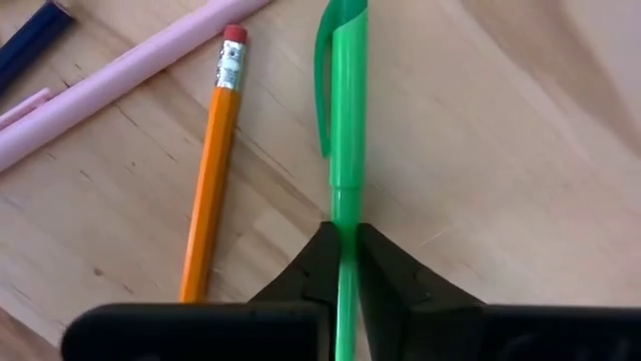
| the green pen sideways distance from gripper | Left by 0.003 m |
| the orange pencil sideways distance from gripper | Left by 0.047 m |
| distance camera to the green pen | 0.104 m |
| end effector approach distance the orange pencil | 0.005 m |
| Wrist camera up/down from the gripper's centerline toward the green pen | Up |
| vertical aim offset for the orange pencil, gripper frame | Up by 0.023 m |
